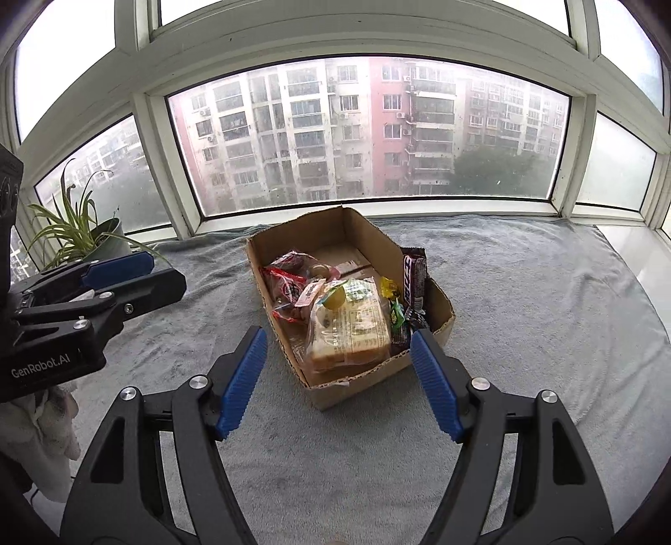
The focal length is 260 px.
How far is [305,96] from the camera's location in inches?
14.33

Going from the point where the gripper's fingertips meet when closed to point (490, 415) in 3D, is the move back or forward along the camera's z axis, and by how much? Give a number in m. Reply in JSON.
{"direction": "back", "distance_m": 0.073}

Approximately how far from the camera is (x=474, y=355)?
0.840 ft

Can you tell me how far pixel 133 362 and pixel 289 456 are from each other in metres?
0.264

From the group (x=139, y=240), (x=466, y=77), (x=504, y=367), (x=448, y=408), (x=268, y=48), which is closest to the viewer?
(x=448, y=408)

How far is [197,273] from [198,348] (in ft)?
0.530

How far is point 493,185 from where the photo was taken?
467 millimetres

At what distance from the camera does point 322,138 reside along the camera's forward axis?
41.6 centimetres

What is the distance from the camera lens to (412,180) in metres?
0.470

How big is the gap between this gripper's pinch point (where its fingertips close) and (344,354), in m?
0.115

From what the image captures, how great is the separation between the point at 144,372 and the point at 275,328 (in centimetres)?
22.3

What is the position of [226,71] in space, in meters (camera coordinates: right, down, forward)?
(-0.177, -0.311, 0.301)

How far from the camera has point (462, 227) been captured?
446mm

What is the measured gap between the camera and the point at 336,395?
210mm

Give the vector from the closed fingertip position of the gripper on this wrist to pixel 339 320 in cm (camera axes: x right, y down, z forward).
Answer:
(0.2, 2.0, 13.3)

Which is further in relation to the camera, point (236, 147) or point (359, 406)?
point (236, 147)

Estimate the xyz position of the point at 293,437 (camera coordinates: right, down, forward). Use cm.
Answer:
(-4.2, 16.8, 21.0)

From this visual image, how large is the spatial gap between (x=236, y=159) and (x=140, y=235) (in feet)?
1.097

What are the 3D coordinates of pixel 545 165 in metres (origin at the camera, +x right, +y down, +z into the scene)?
(0.481, -0.229, 0.419)

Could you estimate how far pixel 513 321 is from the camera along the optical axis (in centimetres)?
28.1

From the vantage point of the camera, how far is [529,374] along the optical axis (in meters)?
0.221

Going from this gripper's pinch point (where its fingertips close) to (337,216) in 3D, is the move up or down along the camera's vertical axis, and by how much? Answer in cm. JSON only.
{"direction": "up", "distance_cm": 11.5}

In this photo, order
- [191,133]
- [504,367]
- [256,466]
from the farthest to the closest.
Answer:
[191,133]
[504,367]
[256,466]

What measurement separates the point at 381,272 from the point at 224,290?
23.8 centimetres

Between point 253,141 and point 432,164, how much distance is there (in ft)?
1.101

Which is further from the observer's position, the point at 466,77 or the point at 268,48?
the point at 466,77

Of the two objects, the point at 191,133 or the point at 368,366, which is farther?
the point at 191,133
